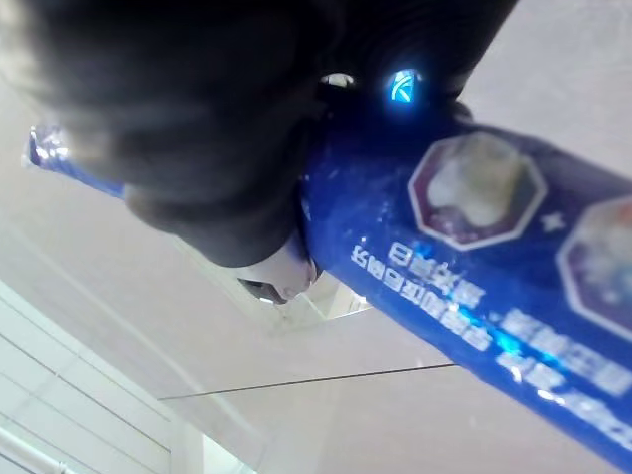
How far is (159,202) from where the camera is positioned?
66 millimetres

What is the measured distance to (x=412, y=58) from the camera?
3.00 inches

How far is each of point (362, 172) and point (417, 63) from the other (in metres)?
0.031

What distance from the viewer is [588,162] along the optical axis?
2.52 inches

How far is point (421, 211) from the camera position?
0.066m

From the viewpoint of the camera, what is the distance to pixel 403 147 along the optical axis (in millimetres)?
71

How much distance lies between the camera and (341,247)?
7.8 centimetres

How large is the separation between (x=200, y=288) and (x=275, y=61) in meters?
0.608

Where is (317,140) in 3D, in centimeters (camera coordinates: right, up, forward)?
(0.0, 2.5, 7.8)

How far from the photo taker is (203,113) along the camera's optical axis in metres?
0.053

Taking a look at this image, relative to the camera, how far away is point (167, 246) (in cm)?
57.9

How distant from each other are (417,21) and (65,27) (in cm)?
6.6

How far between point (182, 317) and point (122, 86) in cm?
72.4

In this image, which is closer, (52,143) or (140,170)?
(140,170)

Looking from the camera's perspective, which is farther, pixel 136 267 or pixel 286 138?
pixel 136 267

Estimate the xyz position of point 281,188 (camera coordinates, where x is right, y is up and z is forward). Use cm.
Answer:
(-0.8, 1.1, 7.3)

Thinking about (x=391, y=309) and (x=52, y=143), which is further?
(x=52, y=143)

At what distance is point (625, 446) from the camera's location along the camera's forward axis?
1.90 inches

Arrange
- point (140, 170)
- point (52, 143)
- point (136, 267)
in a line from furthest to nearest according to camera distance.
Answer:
point (136, 267) > point (52, 143) > point (140, 170)

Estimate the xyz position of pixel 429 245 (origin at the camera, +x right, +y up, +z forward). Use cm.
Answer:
(2.4, -0.2, 6.4)

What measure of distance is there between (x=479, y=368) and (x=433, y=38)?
0.241 ft

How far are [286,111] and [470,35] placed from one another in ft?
0.149

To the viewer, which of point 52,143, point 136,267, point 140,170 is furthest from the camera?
point 136,267
